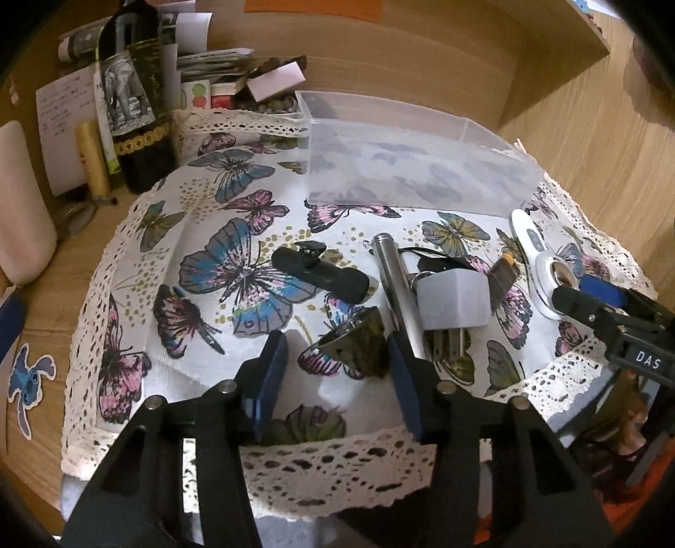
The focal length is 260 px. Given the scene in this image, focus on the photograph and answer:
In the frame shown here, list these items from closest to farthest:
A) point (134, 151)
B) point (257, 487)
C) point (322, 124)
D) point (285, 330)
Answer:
point (257, 487)
point (285, 330)
point (322, 124)
point (134, 151)

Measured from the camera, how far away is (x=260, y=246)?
0.546 ft

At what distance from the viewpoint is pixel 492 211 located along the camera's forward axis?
0.806ft

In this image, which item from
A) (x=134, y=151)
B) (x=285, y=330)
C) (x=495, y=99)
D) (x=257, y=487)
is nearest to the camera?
(x=257, y=487)

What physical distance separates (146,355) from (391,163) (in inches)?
8.02

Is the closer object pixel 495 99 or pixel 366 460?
pixel 366 460

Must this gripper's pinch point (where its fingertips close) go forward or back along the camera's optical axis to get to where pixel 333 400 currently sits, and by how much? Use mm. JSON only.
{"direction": "back", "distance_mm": 25}

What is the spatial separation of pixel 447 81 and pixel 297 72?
0.285 meters

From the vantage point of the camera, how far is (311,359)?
119 mm

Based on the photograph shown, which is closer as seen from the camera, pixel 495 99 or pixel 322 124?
pixel 322 124

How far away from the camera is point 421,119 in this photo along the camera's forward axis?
0.307 meters

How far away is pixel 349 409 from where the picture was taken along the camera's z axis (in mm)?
103

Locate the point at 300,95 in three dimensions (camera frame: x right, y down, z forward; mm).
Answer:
(-40, -189, 228)

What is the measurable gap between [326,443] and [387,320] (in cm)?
7.5

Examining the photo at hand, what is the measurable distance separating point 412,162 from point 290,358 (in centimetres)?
16.8

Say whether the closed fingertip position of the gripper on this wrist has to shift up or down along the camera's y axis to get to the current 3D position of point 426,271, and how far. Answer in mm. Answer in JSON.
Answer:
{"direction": "up", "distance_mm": 35}

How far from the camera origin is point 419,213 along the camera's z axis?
0.220m

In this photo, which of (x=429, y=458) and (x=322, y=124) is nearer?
(x=429, y=458)

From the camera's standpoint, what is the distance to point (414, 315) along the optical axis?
4.95 inches

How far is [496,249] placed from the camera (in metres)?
0.207

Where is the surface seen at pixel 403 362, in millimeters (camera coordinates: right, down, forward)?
(24, 34, 90)

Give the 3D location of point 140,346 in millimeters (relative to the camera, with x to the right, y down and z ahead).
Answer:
(-101, 38, 100)

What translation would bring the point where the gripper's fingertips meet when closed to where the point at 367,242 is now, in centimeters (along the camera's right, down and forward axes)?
(2.2, -5.6, 5.4)

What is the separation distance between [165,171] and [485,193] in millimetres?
338

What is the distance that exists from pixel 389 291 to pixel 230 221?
12.4 centimetres

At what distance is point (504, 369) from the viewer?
0.124 m

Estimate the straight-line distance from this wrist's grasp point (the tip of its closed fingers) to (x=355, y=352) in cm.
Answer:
2.8
